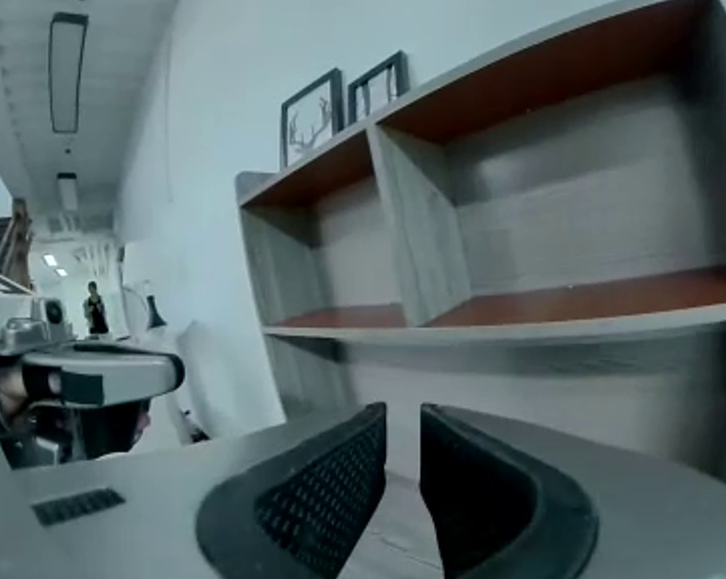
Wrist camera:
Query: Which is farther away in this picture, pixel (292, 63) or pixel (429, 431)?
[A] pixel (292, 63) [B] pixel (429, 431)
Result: [A] pixel (292, 63)
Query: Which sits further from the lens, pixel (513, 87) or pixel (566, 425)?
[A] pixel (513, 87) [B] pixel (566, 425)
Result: [B] pixel (566, 425)
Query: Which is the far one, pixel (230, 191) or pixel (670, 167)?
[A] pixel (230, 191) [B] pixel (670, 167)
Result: [A] pixel (230, 191)
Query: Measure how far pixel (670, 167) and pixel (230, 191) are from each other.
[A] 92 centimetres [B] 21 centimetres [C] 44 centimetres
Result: [A] 92 centimetres
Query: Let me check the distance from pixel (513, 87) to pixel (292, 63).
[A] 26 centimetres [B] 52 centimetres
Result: [B] 52 centimetres
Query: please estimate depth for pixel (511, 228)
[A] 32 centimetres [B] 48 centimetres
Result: [A] 32 centimetres
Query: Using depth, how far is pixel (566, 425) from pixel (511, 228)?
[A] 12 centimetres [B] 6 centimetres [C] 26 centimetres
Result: [C] 26 centimetres
